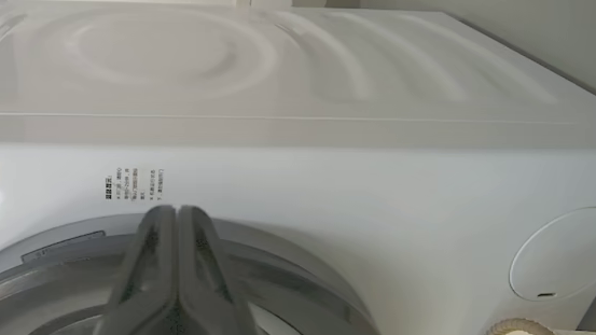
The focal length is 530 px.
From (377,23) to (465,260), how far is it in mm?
309

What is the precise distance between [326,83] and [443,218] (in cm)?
14.6

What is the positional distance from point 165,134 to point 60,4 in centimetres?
32.2

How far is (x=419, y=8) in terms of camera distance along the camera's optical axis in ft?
2.706

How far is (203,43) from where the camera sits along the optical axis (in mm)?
532

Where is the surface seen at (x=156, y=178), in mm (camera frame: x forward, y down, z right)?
(373, 8, -101)

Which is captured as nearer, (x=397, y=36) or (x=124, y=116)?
(x=124, y=116)

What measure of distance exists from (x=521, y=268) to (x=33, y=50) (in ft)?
1.553

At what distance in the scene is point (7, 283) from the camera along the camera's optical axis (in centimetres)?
35.0

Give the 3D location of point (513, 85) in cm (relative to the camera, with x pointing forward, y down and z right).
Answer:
(54.4, -7.7, 19.2)

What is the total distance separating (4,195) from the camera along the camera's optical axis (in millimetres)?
353

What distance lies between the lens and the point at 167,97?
42.0 cm

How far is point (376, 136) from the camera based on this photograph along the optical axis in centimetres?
42.1

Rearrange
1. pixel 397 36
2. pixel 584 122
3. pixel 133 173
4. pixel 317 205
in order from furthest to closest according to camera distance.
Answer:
pixel 397 36
pixel 584 122
pixel 317 205
pixel 133 173

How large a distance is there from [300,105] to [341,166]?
0.234ft

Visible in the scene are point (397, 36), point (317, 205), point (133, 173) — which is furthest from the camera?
point (397, 36)

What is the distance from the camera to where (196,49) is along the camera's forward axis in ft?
1.702

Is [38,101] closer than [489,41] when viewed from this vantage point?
Yes

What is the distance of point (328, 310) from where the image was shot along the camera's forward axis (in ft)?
1.352

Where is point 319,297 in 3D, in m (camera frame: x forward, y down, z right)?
(0.406, 0.094, 0.013)

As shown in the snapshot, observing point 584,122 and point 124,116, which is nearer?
point 124,116

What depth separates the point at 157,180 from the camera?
374 millimetres

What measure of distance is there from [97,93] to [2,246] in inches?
5.68
